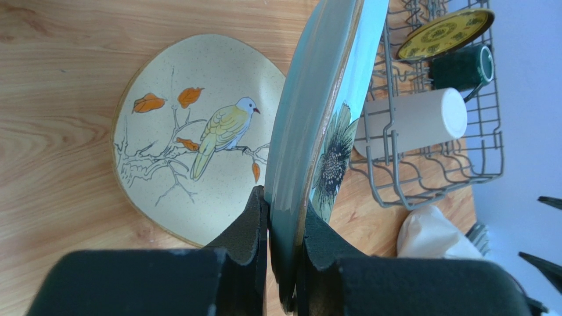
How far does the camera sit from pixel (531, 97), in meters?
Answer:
Looks like 0.662 m.
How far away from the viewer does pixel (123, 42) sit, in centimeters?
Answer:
Around 23.6 cm.
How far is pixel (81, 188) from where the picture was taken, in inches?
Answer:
The camera is 8.4 in from pixel (81, 188).
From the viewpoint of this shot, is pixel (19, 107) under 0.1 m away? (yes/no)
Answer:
no
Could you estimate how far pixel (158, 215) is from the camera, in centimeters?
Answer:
Somewhere near 22.7 cm.
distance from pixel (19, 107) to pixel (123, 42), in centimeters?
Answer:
Straight line: 8.9 cm.
